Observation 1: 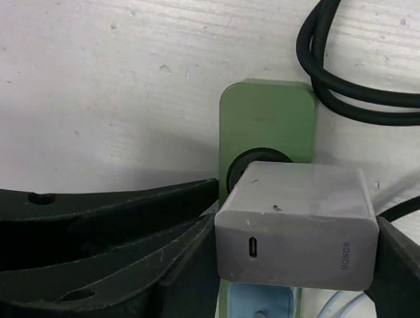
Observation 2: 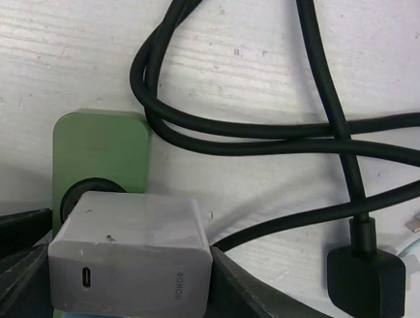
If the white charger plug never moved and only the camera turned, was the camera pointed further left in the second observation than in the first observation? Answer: No
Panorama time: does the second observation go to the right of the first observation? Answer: Yes
